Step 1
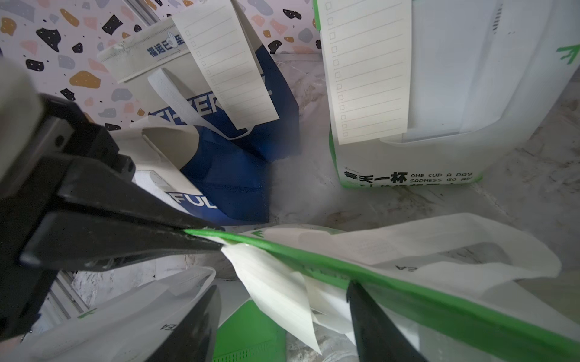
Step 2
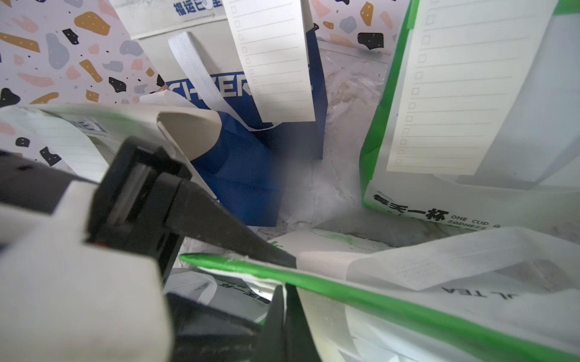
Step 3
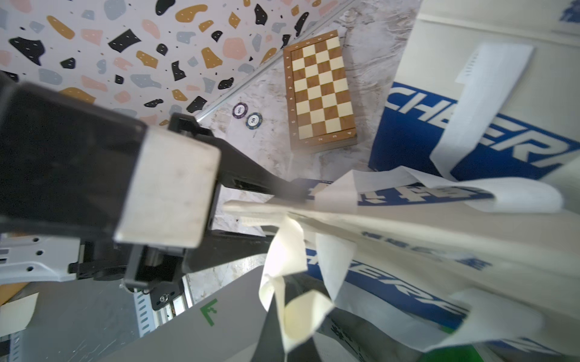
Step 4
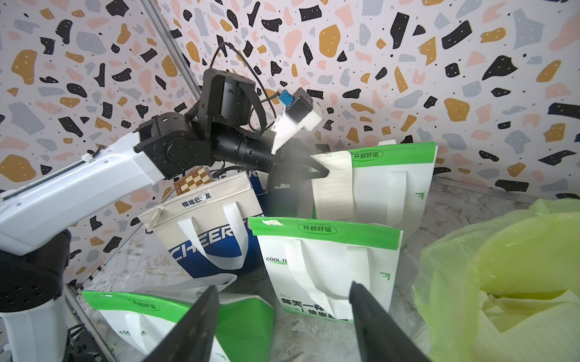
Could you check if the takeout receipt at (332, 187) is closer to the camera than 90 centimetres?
yes

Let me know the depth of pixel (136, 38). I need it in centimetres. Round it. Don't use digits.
sixty-five centimetres

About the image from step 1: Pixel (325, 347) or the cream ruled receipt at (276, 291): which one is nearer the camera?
the cream ruled receipt at (276, 291)

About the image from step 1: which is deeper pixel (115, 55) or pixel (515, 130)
pixel (115, 55)

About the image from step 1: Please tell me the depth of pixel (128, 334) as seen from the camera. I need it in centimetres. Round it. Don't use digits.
eighteen centimetres

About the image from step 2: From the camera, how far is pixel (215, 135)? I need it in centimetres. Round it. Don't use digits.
twenty centimetres

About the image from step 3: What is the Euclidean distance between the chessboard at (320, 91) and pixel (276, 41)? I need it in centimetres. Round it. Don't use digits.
twenty-five centimetres

